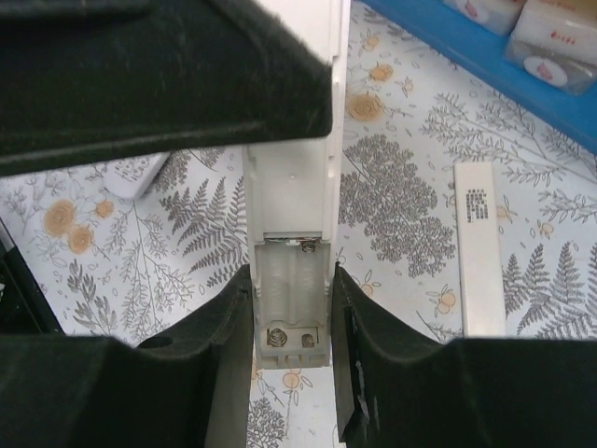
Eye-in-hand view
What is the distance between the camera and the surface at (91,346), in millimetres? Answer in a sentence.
From the viewpoint of this photo, the surface at (91,346) is 37 mm away.
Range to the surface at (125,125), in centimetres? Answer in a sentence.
The depth of the surface at (125,125) is 6.7 cm.
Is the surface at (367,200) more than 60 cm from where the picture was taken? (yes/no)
No.
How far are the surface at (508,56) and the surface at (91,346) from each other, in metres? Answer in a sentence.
The surface at (508,56) and the surface at (91,346) sit about 0.354 m from each other.
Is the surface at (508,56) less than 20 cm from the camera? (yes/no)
No.
